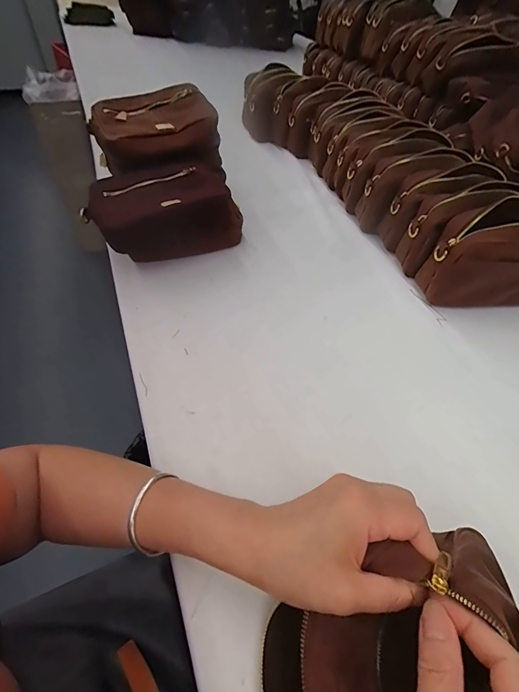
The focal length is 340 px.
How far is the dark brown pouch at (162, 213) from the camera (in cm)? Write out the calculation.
Edges: (84, 219), (233, 200)
Real span ≈ 23.3 cm
Span in pixels = √((233 − 84)² + (219 − 200)²) = 150 px
Distance from the camera = focal length × real span ÷ span in pixels = 340 × 23.3 ÷ 150 = 52.8 cm
